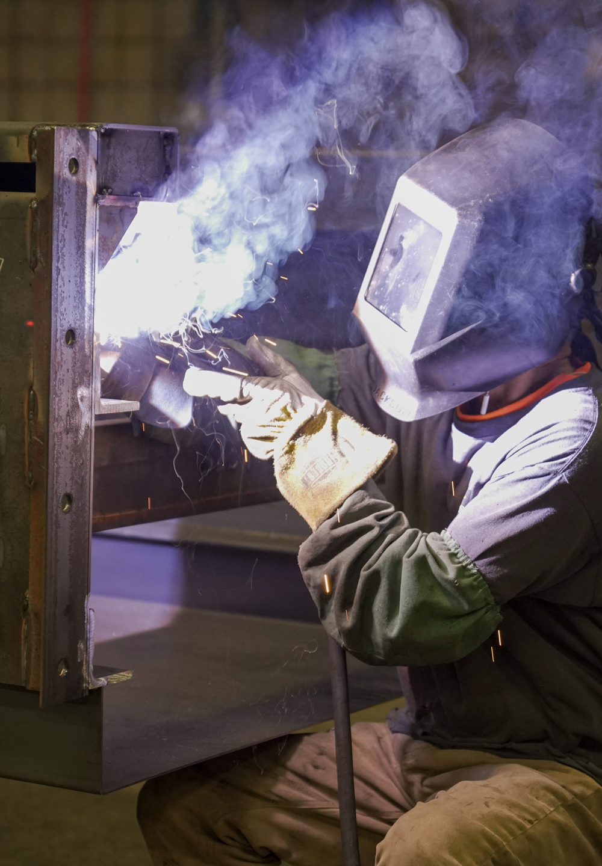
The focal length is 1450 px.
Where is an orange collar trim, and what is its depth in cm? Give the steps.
Pixel: (525, 399)
Edge pixels: (460, 420), (590, 368)
Apparent size = sqrt((590 - 460)^2 + (420 - 368)^2) = 140 px
True size: about 15.1 cm
Depth = focal length * true size / apparent size = 1450 * 15.1 / 140 = 156.4 cm
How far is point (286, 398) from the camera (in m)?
1.526
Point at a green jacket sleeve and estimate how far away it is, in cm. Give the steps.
Pixel: (395, 587)
Edge pixels: (313, 533), (481, 643)
Apparent size = sqrt((481 - 313)^2 + (643 - 533)^2) = 201 px
True size: about 20.0 cm
Depth = focal length * true size / apparent size = 1450 * 20.0 / 201 = 144.3 cm
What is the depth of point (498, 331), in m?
1.516
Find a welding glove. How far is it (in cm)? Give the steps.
Pixel: (297, 432)
Edge pixels: (191, 368), (357, 488)
Apparent size = sqrt((357 - 191)^2 + (488 - 368)^2) = 205 px
True size: about 21.4 cm
Depth = focal length * true size / apparent size = 1450 * 21.4 / 205 = 151.4 cm
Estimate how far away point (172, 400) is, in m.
1.602
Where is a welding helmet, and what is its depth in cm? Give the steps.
Pixel: (474, 267)
Edge pixels: (401, 418), (541, 130)
Apparent size = sqrt((541 - 401)^2 + (418 - 130)^2) = 320 px
True size: about 33.6 cm
Depth = focal length * true size / apparent size = 1450 * 33.6 / 320 = 152.2 cm
